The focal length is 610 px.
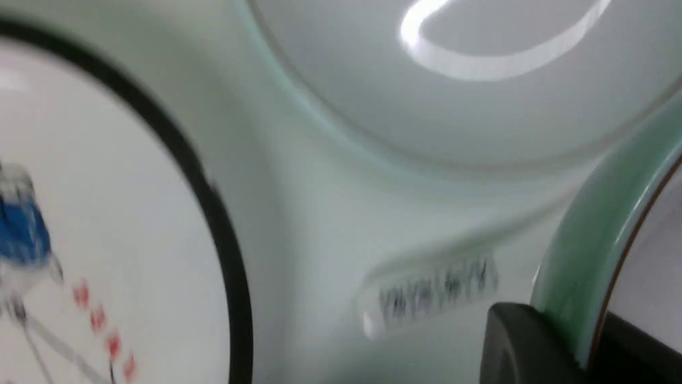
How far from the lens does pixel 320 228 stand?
203 mm

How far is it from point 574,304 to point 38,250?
16.1 centimetres

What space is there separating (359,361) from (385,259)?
3.6 centimetres

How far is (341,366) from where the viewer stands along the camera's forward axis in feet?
0.68

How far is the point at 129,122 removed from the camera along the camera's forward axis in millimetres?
187

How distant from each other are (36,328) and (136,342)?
32 mm

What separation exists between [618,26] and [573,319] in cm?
12.6

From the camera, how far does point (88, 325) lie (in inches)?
7.65

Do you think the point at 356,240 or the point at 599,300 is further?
the point at 356,240

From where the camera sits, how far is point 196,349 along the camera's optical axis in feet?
0.64

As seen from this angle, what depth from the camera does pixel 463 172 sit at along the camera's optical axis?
0.20 m

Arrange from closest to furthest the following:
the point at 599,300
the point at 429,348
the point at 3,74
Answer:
the point at 599,300 < the point at 3,74 < the point at 429,348

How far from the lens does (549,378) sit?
0.09 meters

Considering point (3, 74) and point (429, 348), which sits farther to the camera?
point (429, 348)

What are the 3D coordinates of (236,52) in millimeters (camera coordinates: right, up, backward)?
(-34, 45, -197)

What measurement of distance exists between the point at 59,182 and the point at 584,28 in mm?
171

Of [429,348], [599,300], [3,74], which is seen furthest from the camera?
[429,348]

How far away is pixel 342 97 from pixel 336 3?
1.15 inches

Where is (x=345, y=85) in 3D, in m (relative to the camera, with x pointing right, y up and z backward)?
(0.001, 0.034, -0.199)

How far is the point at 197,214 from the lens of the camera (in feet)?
0.62

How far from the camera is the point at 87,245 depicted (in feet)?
0.63

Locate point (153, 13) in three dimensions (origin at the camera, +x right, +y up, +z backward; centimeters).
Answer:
(-6.0, 5.7, -19.3)

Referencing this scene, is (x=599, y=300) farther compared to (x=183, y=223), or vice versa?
(x=183, y=223)
